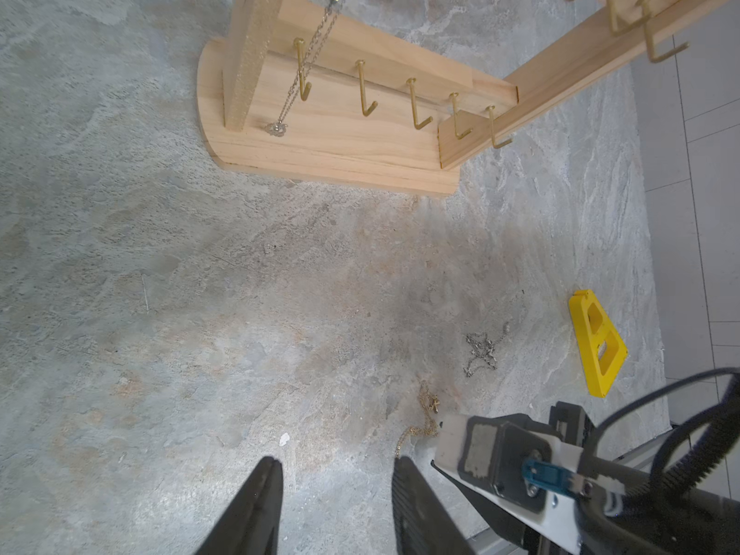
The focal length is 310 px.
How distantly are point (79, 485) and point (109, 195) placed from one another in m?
0.160

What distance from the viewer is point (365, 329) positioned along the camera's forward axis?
0.876 feet

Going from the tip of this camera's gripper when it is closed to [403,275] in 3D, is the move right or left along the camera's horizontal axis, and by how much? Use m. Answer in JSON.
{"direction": "right", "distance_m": 0.040}

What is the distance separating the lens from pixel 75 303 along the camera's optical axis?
0.162m

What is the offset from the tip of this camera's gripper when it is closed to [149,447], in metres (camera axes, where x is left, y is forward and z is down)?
(0.126, 0.081, 0.043)

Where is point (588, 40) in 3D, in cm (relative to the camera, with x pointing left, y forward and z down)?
(-13.6, 21.8, -14.0)

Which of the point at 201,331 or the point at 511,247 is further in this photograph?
the point at 511,247

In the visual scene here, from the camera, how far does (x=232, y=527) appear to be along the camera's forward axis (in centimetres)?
6.1

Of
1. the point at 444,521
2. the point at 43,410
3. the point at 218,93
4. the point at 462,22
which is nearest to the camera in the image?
the point at 444,521

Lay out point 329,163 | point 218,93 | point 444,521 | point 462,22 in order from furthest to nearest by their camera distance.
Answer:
point 462,22 > point 329,163 > point 218,93 > point 444,521

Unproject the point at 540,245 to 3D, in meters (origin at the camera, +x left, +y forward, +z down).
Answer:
(-0.215, 0.423, -0.037)

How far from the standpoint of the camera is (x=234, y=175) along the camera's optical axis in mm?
221

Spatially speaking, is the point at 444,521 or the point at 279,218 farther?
the point at 279,218

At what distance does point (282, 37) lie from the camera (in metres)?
0.165

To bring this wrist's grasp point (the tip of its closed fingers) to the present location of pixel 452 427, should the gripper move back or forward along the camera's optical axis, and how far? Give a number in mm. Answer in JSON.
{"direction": "forward", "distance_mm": 96}

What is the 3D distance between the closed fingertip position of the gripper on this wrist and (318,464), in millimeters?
163

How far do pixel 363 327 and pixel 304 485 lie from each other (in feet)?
0.401

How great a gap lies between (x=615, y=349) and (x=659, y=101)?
457 mm

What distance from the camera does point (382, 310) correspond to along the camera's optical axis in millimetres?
279

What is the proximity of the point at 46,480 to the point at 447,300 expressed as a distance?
31.9 cm

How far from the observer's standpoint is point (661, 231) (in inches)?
24.60

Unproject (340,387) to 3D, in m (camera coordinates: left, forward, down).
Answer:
(0.026, 0.248, 0.084)

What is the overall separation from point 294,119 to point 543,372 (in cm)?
38.4

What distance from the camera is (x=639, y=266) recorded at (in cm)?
57.4

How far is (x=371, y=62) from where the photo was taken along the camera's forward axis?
7.63 inches

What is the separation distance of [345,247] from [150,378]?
16.6 cm

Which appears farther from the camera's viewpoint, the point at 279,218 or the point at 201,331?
the point at 279,218
